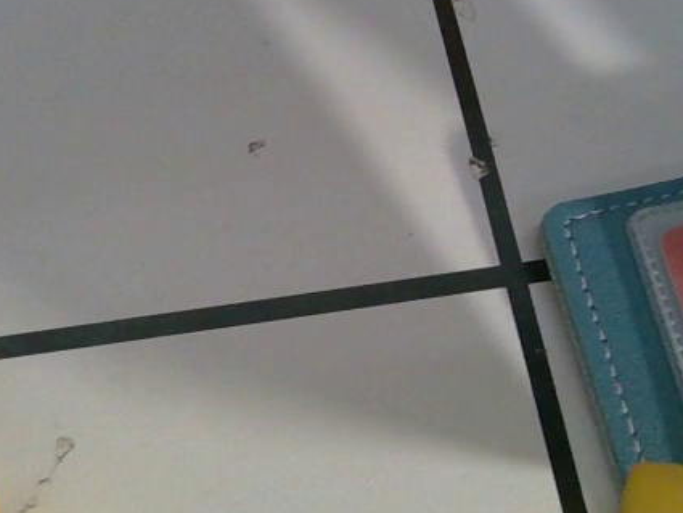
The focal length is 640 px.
- What is the depth value of the surface at (229, 160)?
- 11.7 cm or so.
- How far away does the surface at (535, 346) sit from the point where this was shot?
- The camera is 11.0 cm from the surface at (535, 346).
- Calculate the distance from the surface at (229, 160) to the surface at (34, 341).
- Close to 4.7 cm.
- Any idea how far the surface at (161, 304) is from the surface at (494, 262)?
- It's about 5.9 cm.
- I'd like to know the distance between the surface at (468, 103) and the surface at (606, 399).
- approx 5.9 cm
- What's the camera depth reading for the surface at (468, 103)?
- Roughly 12.4 cm.
- Depth of the surface at (606, 399) from the viewer?
- Approximately 10.4 cm.
- Let me know the depth of the surface at (494, 262).
- Close to 11.4 cm.
